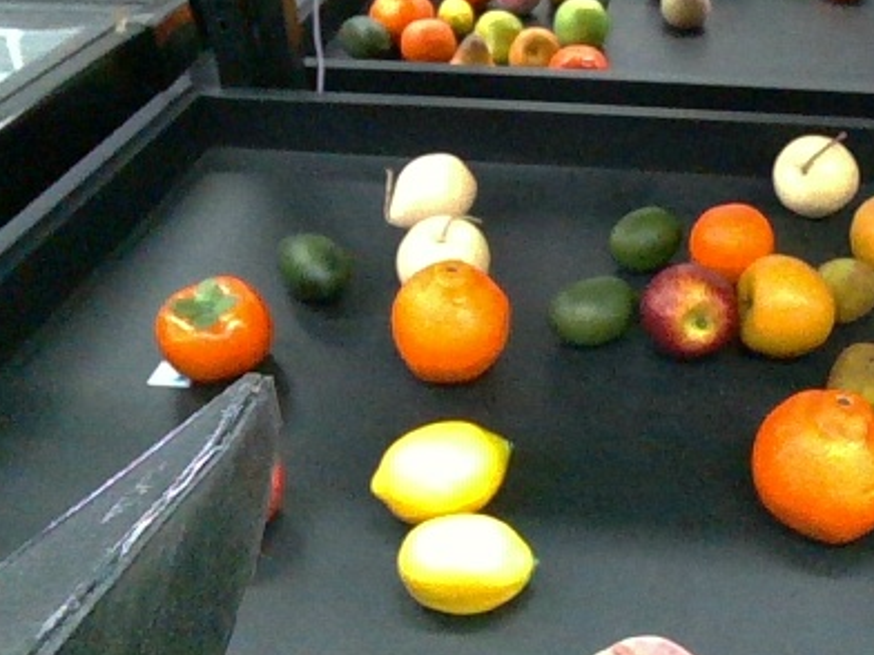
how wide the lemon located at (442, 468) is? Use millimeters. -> Around 61 millimeters
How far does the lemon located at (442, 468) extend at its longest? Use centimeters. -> Around 9.7 centimeters
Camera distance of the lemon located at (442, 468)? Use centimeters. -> Around 59.2 centimeters
